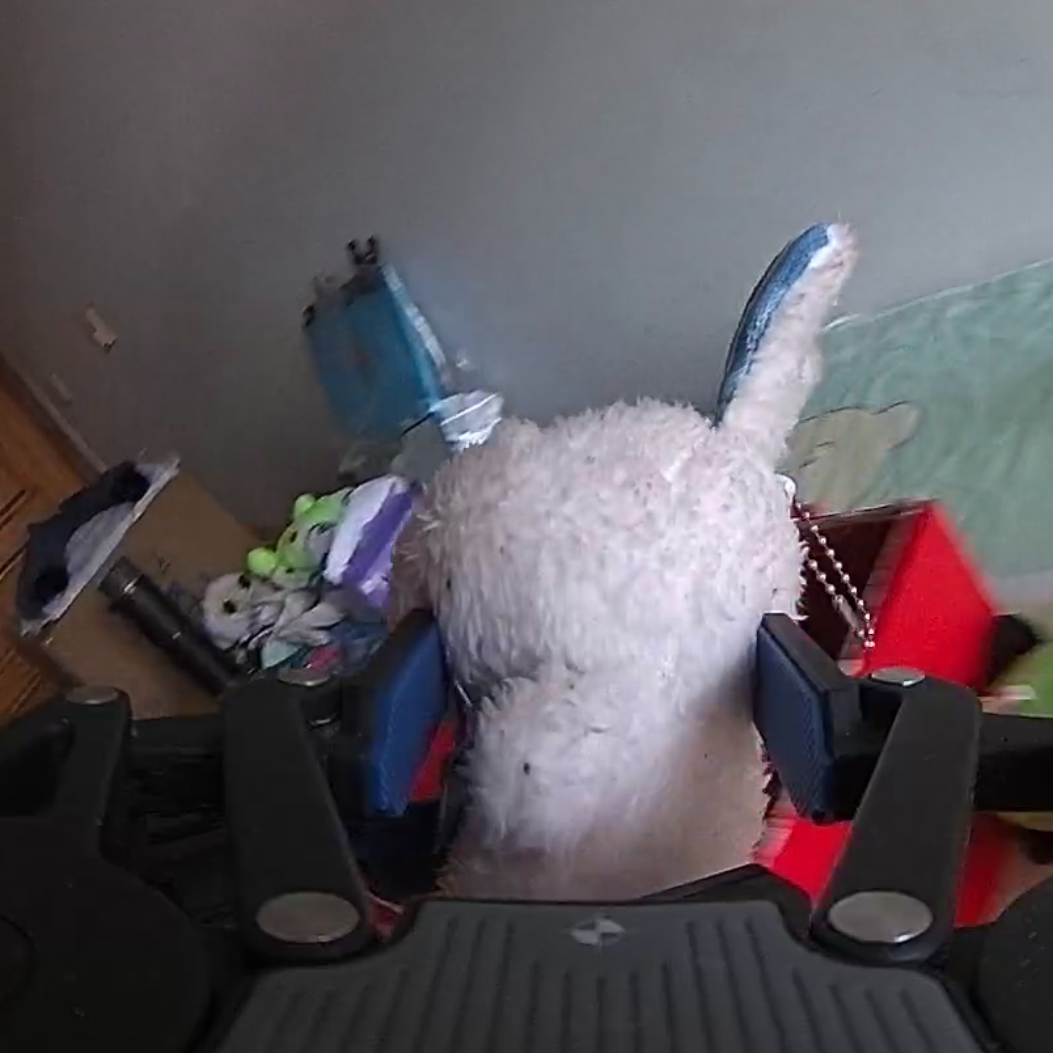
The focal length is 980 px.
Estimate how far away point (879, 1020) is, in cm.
4.7
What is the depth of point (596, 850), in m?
0.112
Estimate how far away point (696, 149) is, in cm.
74.6
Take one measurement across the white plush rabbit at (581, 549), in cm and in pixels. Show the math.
True size ≈ 5.3 cm
Endpoints: (415, 522), (799, 585)
Size in pixels = √((799 − 415)² + (585 − 522)²) = 389 px
